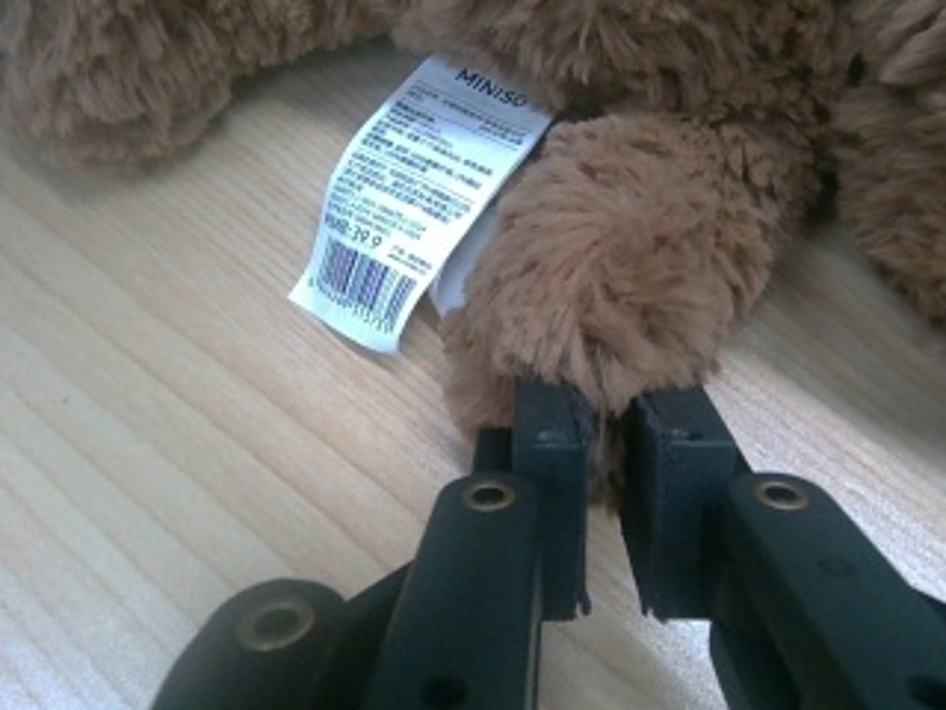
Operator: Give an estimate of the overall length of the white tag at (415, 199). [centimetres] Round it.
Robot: Roughly 8 cm.
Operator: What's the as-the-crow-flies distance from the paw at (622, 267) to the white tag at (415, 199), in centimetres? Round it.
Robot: Roughly 7 cm.
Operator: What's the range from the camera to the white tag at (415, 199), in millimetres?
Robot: Roughly 157 mm.
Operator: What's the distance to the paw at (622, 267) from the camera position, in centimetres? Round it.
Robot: Roughly 10 cm.
